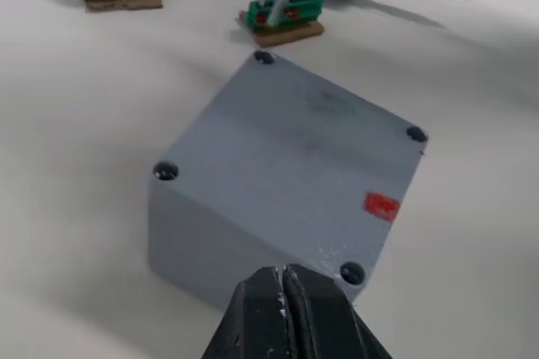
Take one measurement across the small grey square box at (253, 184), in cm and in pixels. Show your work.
Physical size ≈ 7.0 cm
Opposite edges: (174, 145), (381, 248)
Apparent size = √((381 - 174)² + (248 - 145)²) = 231 px
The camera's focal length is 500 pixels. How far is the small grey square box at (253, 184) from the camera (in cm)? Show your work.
Distance from the camera = focal length · physical size / apparent size = 500 · 7.0 / 231 = 15.2 cm
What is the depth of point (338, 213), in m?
0.151
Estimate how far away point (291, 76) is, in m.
0.182
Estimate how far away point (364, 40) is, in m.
0.295
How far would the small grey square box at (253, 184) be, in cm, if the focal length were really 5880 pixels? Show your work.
Distance from the camera = focal length · physical size / apparent size = 5880 · 7.0 / 231 = 178.2 cm
